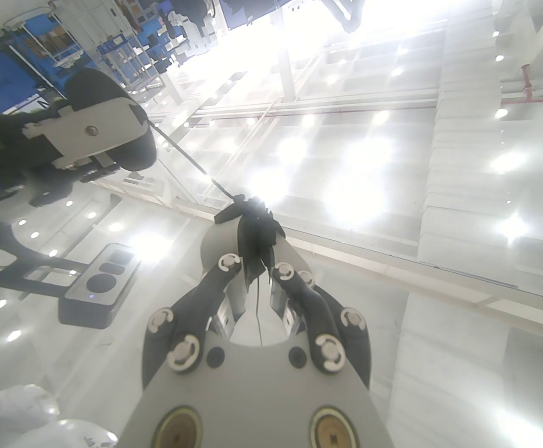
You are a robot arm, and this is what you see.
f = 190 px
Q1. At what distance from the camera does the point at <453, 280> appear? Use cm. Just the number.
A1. 174.4

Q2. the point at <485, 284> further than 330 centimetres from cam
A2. Nope

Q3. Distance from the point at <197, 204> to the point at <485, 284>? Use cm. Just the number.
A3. 412.2

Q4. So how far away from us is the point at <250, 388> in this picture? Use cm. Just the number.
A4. 5.7

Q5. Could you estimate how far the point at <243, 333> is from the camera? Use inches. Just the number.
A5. 127.7

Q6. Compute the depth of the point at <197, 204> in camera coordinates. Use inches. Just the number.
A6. 155.5

